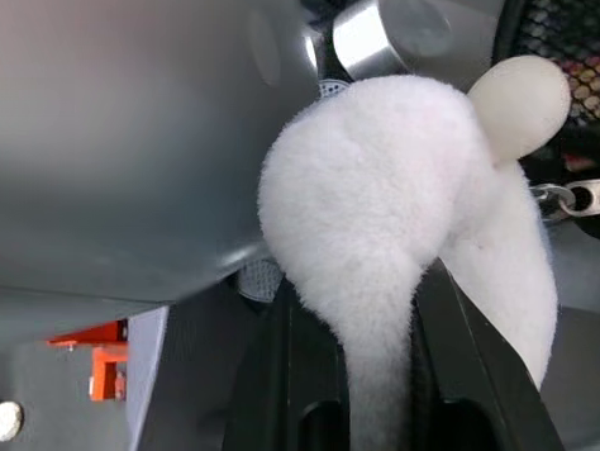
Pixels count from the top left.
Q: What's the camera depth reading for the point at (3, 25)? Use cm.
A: 7.4
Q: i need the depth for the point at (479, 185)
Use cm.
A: 9.0
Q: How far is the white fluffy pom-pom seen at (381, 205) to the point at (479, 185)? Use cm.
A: 2.8
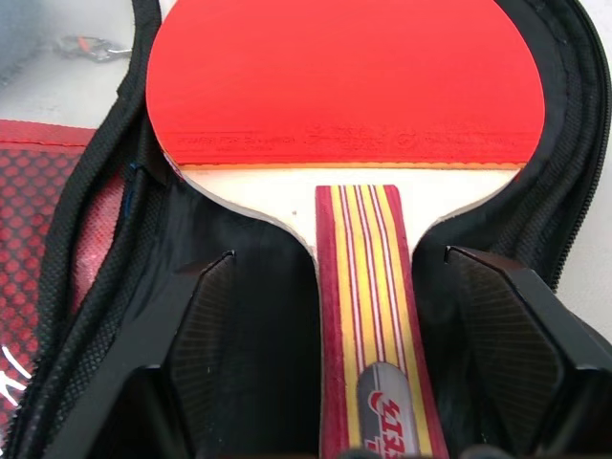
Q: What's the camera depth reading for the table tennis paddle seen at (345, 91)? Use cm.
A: 13.4
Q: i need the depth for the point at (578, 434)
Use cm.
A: 6.1
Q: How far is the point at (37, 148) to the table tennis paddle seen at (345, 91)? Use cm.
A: 10.9
